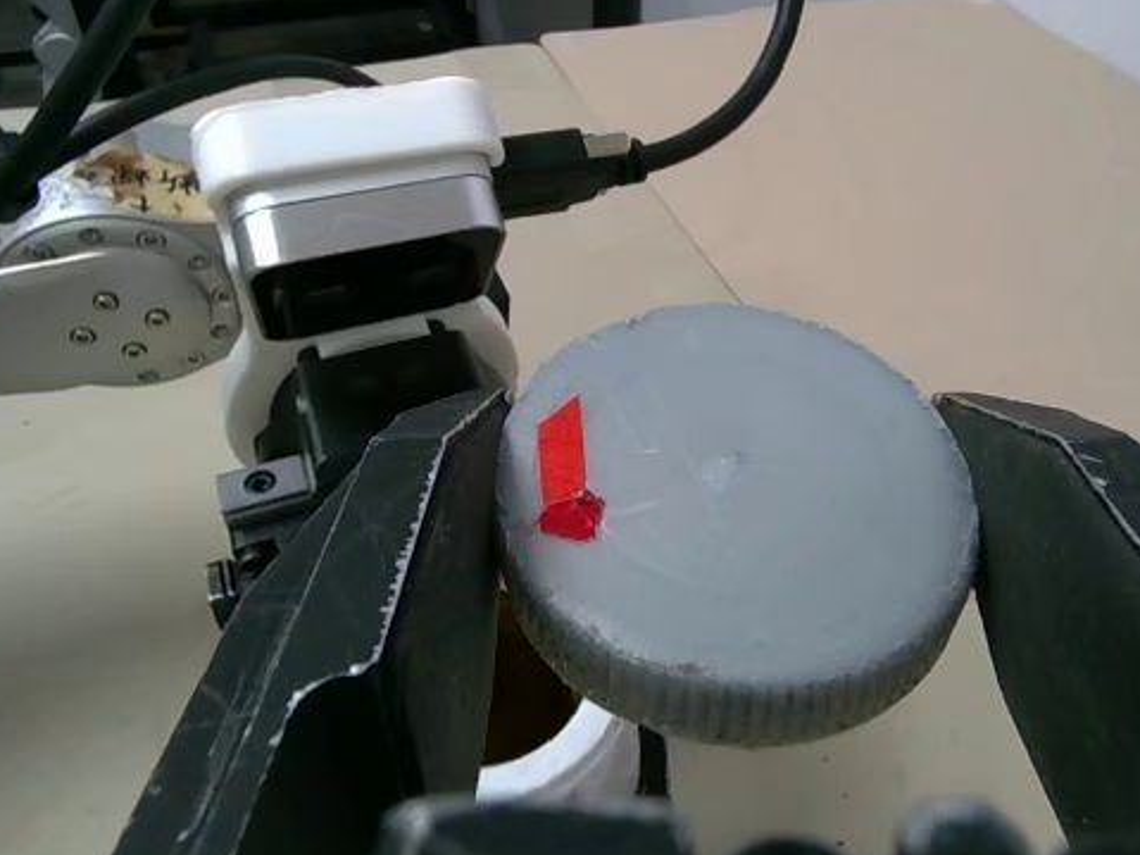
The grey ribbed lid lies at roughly 8.3cm from the camera.
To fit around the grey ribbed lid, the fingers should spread 4.4cm.
